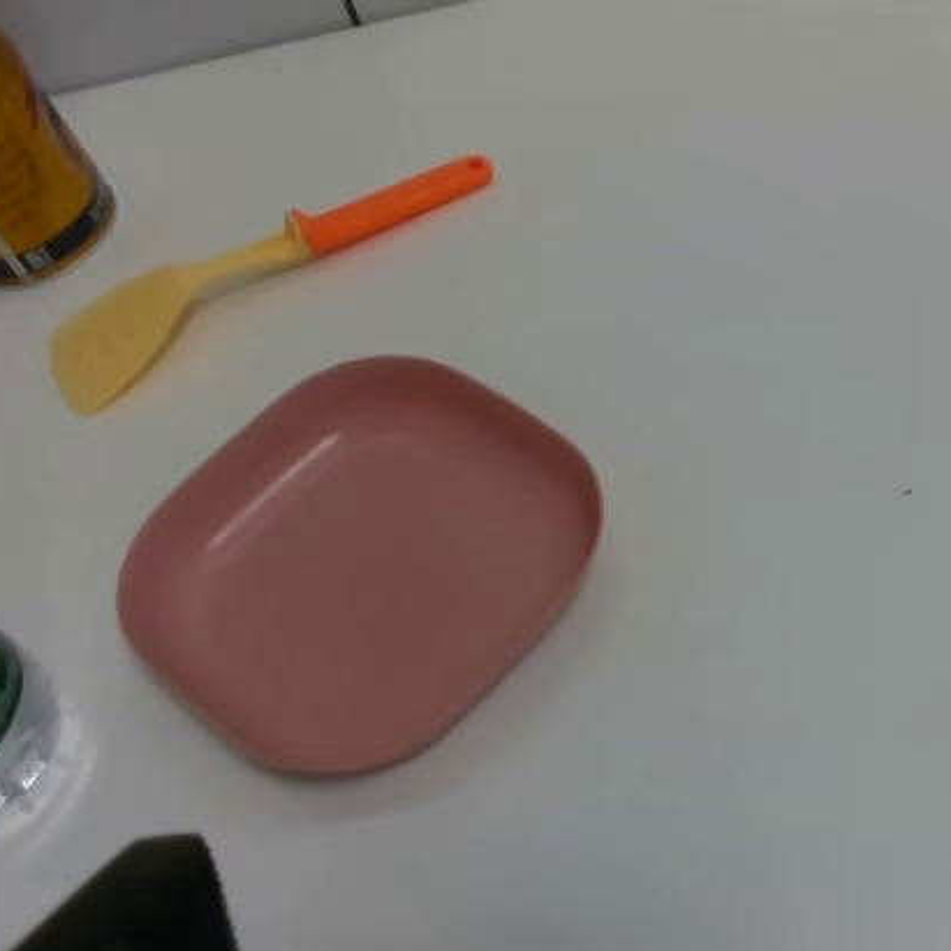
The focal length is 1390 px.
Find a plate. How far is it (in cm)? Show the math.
Pixel: (359, 558)
Edges: (204, 719), (518, 404)
Size in the image = √((518 − 204)² + (719 − 404)²) = 445 px
Real size ≈ 14.7 cm
Distance from the camera = focal length × real size ÷ size in the image = 1390 × 14.7 ÷ 445 = 45.9 cm
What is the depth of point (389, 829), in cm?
40.6
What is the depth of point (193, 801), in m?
0.420
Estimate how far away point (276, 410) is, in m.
0.495
